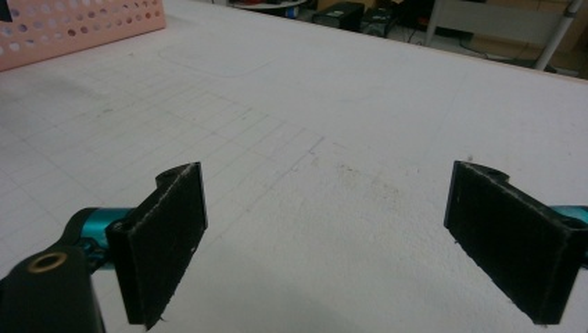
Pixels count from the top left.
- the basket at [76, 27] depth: 0.374 m.
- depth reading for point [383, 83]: 0.324 m.
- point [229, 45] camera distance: 0.412 m.
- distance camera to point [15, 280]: 0.052 m.
